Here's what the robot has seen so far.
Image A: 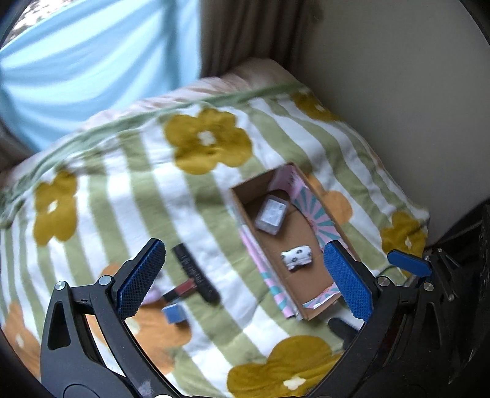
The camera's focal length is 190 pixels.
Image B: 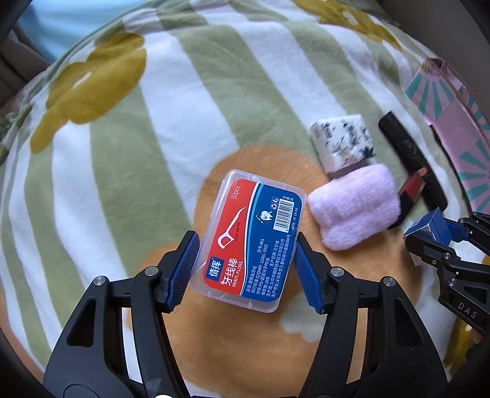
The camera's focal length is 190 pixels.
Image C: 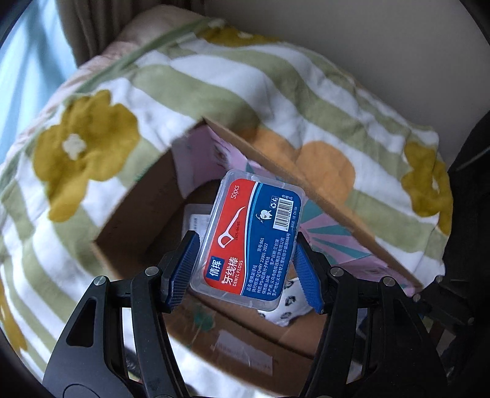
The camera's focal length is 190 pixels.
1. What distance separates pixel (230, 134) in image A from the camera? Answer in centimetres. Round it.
Its depth is about 56 cm.
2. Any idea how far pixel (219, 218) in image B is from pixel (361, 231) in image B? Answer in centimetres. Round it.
Approximately 11 cm.
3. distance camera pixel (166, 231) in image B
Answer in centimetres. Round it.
That's 14 cm.
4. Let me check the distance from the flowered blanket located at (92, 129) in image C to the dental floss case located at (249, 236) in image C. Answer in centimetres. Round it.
Roughly 32 cm in a straight line.
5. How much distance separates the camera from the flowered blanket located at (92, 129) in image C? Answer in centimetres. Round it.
24 cm, roughly.
